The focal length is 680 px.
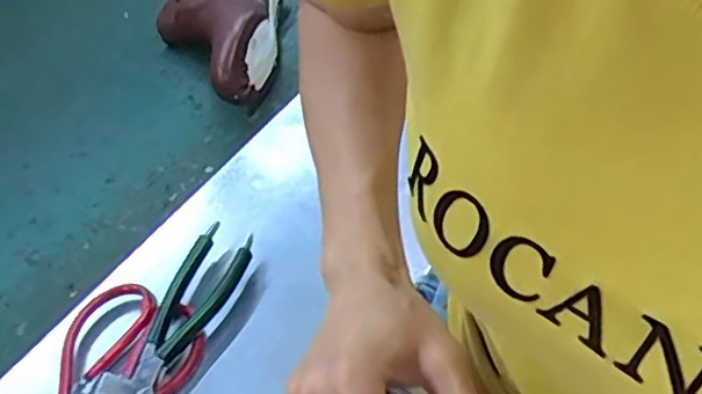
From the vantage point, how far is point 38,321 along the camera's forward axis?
22.95 inches

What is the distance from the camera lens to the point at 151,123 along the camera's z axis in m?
0.757

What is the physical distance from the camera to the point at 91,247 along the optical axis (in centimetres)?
64.3

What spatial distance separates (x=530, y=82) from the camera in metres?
0.207

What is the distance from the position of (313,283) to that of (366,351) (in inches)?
10.42

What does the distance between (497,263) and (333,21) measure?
0.242 metres

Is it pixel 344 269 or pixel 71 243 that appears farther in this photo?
pixel 71 243

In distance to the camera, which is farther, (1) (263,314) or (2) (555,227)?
(1) (263,314)

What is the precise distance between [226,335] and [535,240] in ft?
1.241

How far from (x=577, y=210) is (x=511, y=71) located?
0.047 meters

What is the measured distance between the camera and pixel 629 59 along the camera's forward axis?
0.192m

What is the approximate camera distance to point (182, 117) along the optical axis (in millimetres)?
762

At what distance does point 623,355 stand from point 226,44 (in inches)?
22.96

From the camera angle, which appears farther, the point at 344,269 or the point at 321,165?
the point at 321,165

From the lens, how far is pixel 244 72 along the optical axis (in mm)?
700

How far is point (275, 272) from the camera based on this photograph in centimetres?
58.1

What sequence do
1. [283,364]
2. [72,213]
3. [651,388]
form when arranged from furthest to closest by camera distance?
1. [72,213]
2. [283,364]
3. [651,388]

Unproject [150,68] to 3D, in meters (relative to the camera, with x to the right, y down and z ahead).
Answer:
(-0.256, -0.164, 0.858)

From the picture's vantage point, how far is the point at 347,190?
0.395m

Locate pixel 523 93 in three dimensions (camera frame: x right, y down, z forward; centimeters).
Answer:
(5.3, -3.2, 20.9)

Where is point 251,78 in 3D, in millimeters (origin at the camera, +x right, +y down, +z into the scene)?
(-106, -126, 713)

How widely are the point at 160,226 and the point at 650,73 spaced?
493 millimetres

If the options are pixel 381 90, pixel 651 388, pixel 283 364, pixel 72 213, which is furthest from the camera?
pixel 72 213
